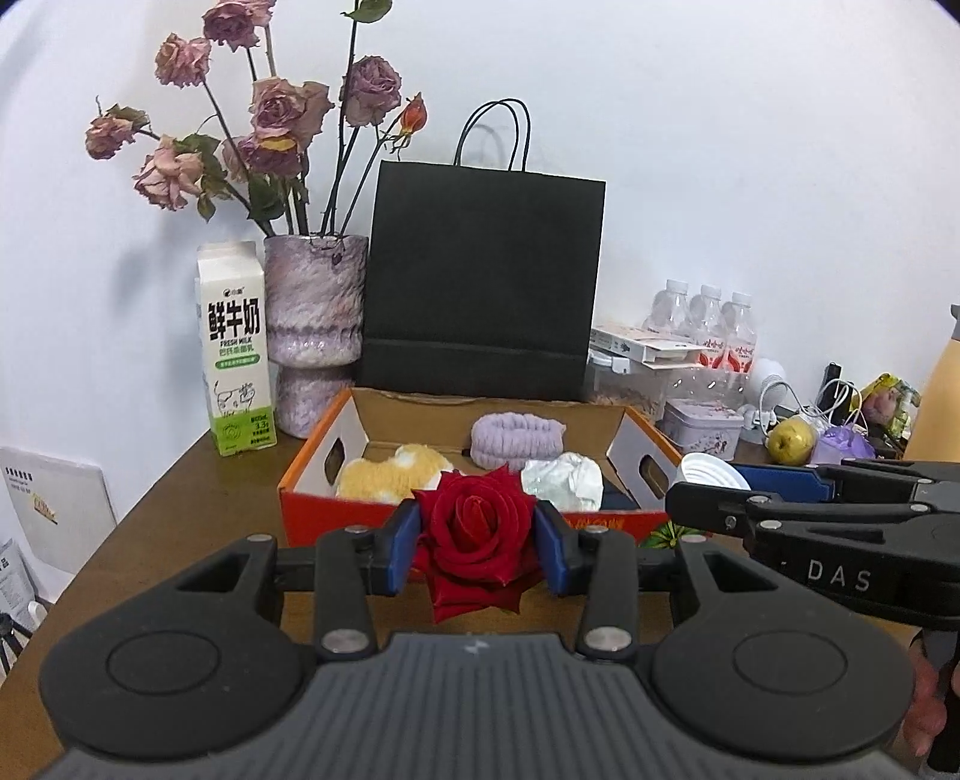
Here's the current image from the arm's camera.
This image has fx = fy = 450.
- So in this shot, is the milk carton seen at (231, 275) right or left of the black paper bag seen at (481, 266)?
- left
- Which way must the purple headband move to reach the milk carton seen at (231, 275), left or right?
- left
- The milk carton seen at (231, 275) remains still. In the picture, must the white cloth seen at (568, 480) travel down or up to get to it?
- up
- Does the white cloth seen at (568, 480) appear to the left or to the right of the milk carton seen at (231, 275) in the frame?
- right
